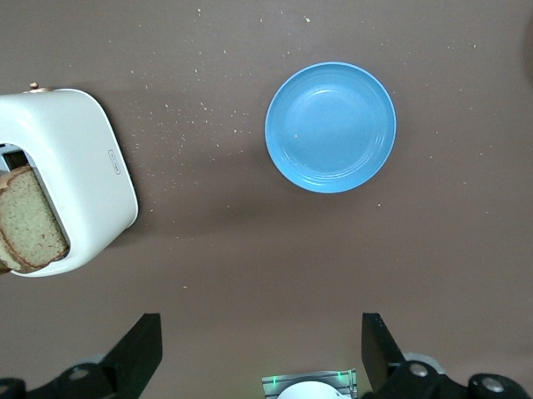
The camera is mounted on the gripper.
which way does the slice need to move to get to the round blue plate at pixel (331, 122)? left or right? right
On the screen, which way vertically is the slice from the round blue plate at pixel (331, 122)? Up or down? down
